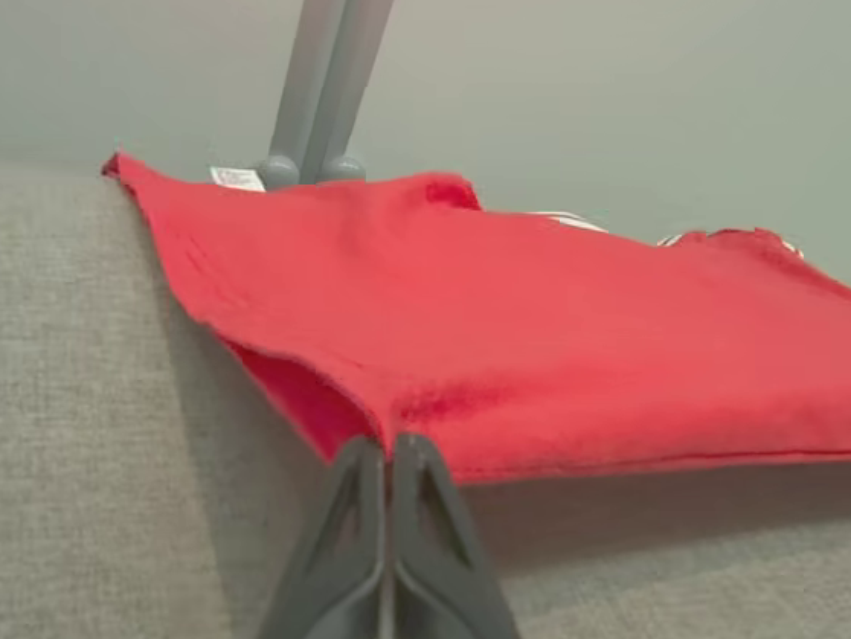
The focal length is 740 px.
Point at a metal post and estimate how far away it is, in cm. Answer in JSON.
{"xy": [342, 31], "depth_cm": 57.0}
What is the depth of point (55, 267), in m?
0.23
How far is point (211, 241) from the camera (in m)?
0.25
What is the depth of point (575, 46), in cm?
63.5
